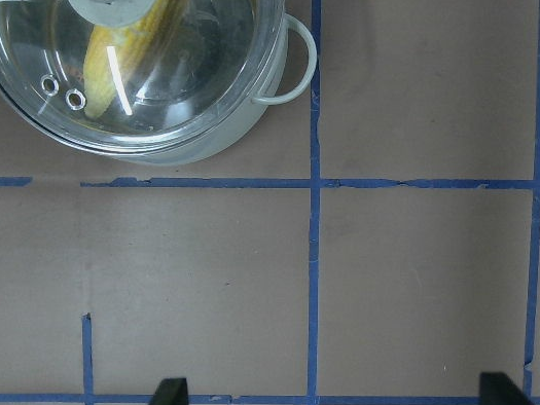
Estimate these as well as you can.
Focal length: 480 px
(1) The corn located at (103, 54) and the lid located at (202, 28): distance?
A: 0.099 metres B: 0.177 metres C: 0.030 metres D: 0.055 metres
Solution: A
(2) Estimate the depth separation of the spot at pixel (340, 76) relative to the corn located at (103, 54).
A: 0.079 metres B: 0.165 metres C: 0.114 metres
Solution: A
(3) Report the depth value at the lid located at (202, 28).
A: 0.718 metres B: 0.467 metres C: 0.303 metres
Solution: B
(4) Need the farther of the spot at pixel (480, 321) and the spot at pixel (230, 95) from the camera.
A: the spot at pixel (480, 321) B: the spot at pixel (230, 95)
Solution: A
(5) Can you tell how far the spot at pixel (495, 57) is from the camera?
A: 0.102 metres B: 0.224 metres C: 0.047 metres D: 0.491 metres
Solution: D
(6) From where this photo was taken, how far away is the spot at pixel (70, 38)?
A: 0.998 metres B: 0.458 metres
Solution: B
(7) In this picture, how far from the camera is the spot at pixel (170, 230)?
A: 1.418 metres B: 0.314 metres C: 0.858 metres D: 0.519 metres
Solution: D
(8) From the camera, how far is the spot at pixel (441, 178)?
A: 1.189 metres B: 0.501 metres C: 0.325 metres D: 0.772 metres
Solution: B
